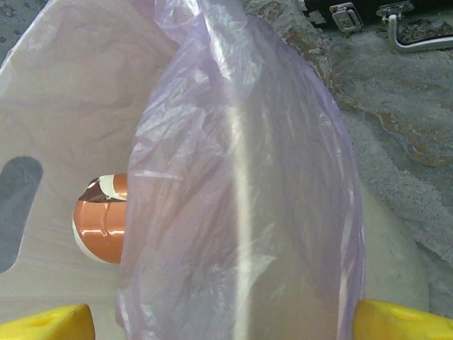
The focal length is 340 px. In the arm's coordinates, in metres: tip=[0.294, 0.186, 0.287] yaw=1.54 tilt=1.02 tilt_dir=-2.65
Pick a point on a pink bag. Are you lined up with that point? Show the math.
Pink bag: at (235, 198)
Spot straight below the gripper: (423, 320)
Offset right in the picture ~ 0.030 m, ignoring height (the point only appears left of the landing spot because of the viewpoint)
Offset up in the picture ~ 0.018 m
Picture right, in the arm's axes = (cos(yaw), sin(yaw)) = (cos(1.54), sin(1.54)) = (0.031, 1.000)
Picture up, in the arm's axes = (-sin(yaw), cos(yaw)) = (-1.000, 0.031)
Move = offset right * picture right + offset up * picture up = 0.030 * (0.031, 1.000) + 0.018 * (-1.000, 0.031) = (-0.017, 0.031) m
Target = tip + move = (0.294, 0.186) + (-0.017, 0.031) = (0.277, 0.217) m
Length of the move = sqrt((-0.017)**2 + 0.031**2) = 0.035 m
Lined up (within 0.02 m)? 0.035 >= 0.02, so no
